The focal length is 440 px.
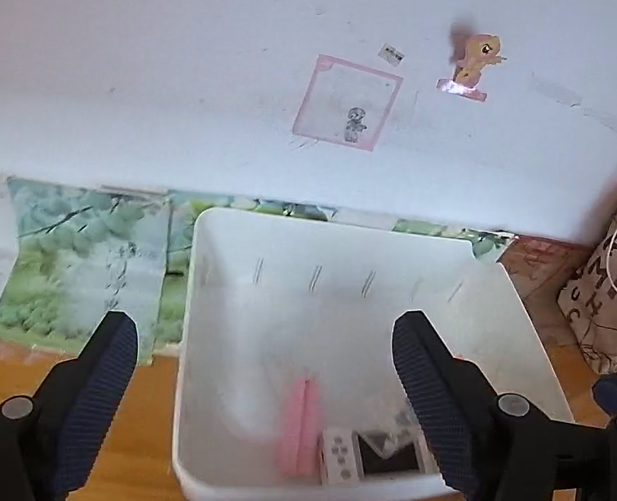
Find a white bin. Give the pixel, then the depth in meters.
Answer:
[352, 249], 0.424 meters

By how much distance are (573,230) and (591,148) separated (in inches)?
4.82

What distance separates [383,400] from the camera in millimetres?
378

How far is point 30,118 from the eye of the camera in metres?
0.285

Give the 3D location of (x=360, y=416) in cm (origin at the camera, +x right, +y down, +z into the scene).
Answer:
(4.7, 14.5, 35.9)

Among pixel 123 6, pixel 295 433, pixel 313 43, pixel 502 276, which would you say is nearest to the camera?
pixel 123 6

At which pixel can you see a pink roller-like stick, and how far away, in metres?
(299, 423), 0.321 metres

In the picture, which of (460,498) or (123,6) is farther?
(460,498)

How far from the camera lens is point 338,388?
37.9 cm

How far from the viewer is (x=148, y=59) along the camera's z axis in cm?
27.5

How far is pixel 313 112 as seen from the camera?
32.7cm

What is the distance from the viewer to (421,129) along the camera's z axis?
0.352 m

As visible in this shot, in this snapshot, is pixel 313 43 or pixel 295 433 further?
pixel 295 433

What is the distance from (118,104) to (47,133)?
2.70 inches

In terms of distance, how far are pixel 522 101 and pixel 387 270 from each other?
21.6 cm

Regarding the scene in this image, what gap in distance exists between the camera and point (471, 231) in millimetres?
435

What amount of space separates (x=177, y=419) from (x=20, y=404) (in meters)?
0.178

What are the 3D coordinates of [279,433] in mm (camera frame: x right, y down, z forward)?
(-21, 149, 331)

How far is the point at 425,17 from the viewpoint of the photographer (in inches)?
11.15

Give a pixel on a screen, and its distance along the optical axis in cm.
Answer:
[374, 453], 31.2 cm
